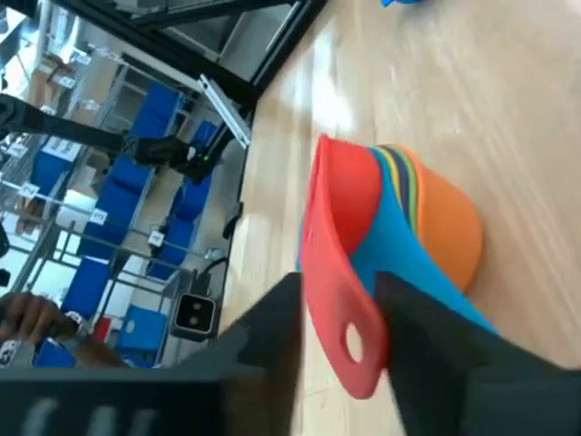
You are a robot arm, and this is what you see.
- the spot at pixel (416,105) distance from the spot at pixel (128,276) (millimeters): 3256
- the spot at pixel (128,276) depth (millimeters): 3164
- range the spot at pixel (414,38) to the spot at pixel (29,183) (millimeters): 2986
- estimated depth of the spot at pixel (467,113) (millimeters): 225
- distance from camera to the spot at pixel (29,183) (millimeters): 2647
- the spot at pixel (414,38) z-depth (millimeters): 310
